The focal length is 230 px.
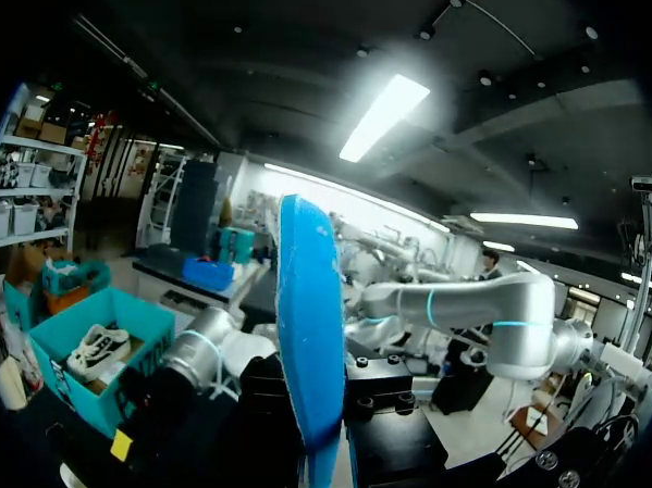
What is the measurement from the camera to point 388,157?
3.413 metres

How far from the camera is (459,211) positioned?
14.160 feet

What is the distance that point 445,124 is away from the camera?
2112 millimetres

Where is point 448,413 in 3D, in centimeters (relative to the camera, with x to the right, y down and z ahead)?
(118.1, 159.3, 150.6)

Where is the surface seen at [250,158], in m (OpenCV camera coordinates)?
(-1.555, -1.806, 4.393)

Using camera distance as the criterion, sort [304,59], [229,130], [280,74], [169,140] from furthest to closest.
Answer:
[229,130] → [169,140] → [280,74] → [304,59]

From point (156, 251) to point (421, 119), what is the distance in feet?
9.788

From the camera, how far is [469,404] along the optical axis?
5.014ft

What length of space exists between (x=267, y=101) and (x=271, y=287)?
111.76 inches

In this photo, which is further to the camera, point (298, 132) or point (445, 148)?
point (298, 132)

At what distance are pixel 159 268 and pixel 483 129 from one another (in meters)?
2.931

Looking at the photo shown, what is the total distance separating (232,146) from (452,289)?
4.901 m

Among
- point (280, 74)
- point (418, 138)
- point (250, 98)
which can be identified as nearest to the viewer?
point (280, 74)

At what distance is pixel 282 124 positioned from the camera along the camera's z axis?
11.747ft

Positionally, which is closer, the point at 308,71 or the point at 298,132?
the point at 308,71

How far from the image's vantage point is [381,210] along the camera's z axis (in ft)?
15.155

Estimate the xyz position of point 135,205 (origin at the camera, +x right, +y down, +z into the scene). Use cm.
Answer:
(-314.8, -68.3, 281.0)

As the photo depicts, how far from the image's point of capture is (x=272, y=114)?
3.301m

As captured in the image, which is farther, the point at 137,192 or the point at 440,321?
the point at 137,192

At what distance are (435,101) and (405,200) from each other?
2670 millimetres

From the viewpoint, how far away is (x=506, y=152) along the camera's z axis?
6.488ft

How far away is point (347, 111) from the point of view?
270.8 centimetres

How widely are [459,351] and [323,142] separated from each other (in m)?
3.768
